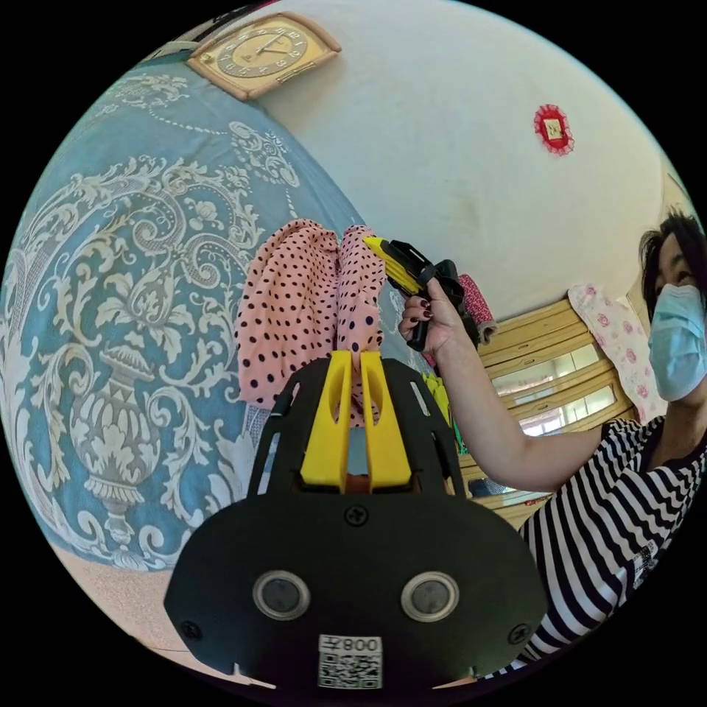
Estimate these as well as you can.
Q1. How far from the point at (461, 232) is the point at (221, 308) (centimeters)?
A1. 115.8 cm

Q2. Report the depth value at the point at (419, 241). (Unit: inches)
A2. 36.8 in

